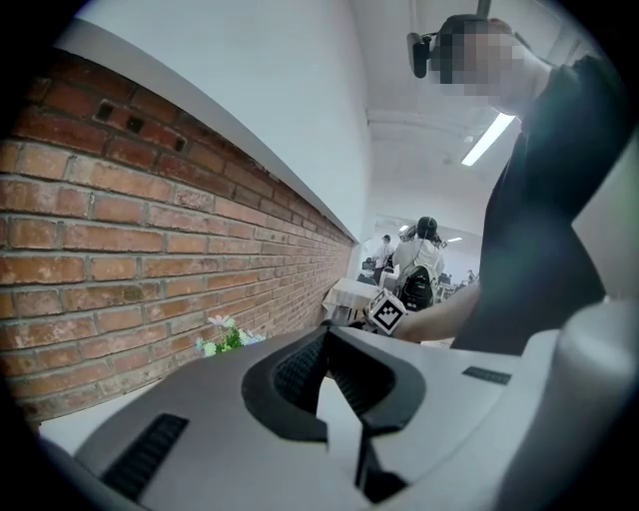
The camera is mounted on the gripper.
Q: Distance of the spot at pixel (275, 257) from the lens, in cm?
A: The spot at pixel (275, 257) sits about 71.1 cm away.
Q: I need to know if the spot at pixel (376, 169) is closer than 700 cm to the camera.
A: Yes.
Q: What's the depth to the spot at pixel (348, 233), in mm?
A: 1816 mm from the camera.
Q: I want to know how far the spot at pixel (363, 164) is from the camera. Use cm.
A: Somewhere near 167.6 cm.
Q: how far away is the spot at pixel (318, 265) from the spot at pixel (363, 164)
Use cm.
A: Estimated: 139.9 cm.
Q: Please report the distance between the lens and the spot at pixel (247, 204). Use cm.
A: Roughly 48.4 cm from the viewpoint.
